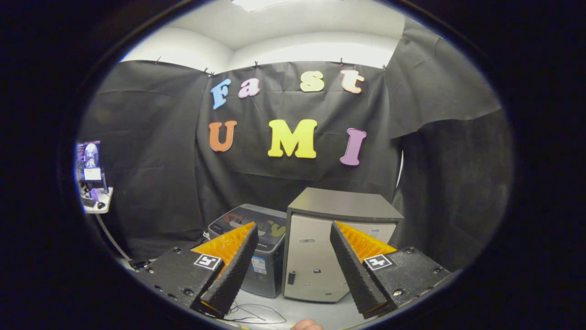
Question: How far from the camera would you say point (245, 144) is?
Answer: 114.6 cm.

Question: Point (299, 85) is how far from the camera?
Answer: 100.5 cm.

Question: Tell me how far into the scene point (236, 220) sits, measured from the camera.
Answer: 71.2 cm.

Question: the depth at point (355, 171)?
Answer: 99.1 cm.

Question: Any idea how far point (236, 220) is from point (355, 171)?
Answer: 85.4 cm.

